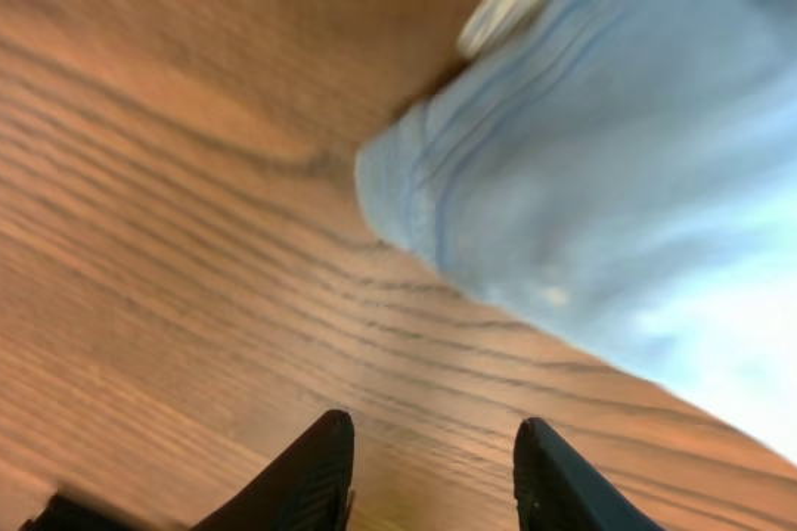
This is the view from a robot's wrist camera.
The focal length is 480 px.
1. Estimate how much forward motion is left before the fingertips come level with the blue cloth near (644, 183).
Still 0.045 meters.
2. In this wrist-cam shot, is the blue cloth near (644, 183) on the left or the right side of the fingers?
Pretty sure it's right.
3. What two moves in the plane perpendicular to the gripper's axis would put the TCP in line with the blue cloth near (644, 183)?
It's 0.052 meters to the right and 0.039 meters up.
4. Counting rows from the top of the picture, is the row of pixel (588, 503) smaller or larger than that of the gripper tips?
The row number is larger for pixel (588, 503).
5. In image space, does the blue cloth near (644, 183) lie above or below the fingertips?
In the picture, the blue cloth near (644, 183) is above the fingertips.
